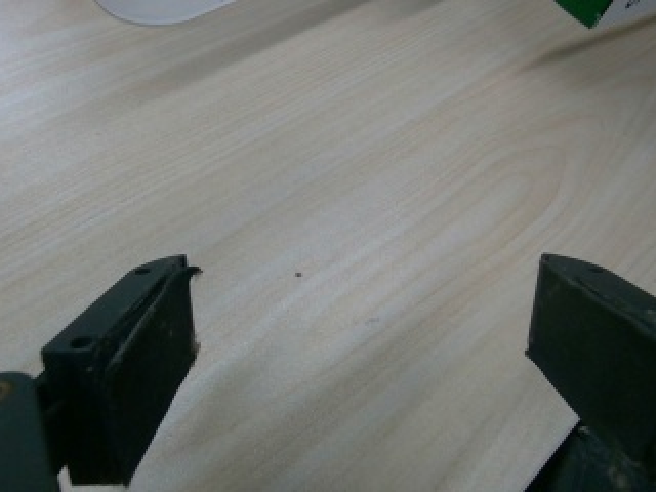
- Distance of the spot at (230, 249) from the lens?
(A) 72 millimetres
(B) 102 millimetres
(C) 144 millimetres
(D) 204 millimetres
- (C)
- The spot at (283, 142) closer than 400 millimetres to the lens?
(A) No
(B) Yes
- (B)
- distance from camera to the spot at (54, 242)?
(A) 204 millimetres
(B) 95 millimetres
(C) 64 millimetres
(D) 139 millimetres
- (D)
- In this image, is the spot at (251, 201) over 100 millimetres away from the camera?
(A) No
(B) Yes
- (B)
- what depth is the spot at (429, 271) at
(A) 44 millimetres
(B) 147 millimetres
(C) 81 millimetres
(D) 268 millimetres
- (B)
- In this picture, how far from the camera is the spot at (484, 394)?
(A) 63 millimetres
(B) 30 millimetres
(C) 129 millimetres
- (C)
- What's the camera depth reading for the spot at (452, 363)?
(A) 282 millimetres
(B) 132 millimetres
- (B)
